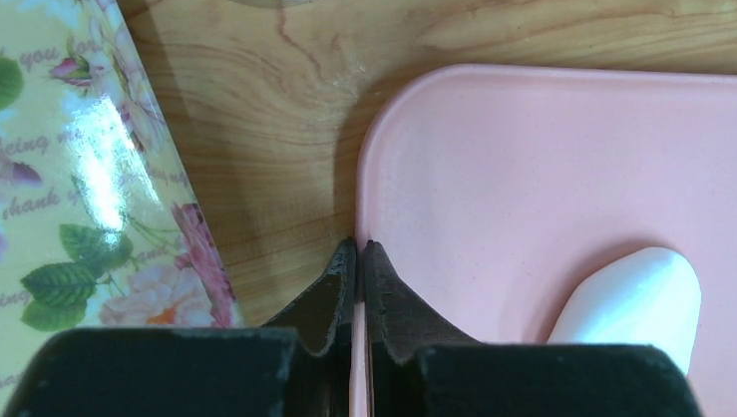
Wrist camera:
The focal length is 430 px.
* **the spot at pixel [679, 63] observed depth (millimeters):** 173
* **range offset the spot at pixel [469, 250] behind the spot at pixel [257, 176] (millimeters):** 33
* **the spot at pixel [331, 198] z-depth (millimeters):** 144
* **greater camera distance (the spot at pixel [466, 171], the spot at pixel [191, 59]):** spot at pixel [466, 171]
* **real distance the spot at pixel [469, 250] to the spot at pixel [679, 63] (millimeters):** 115
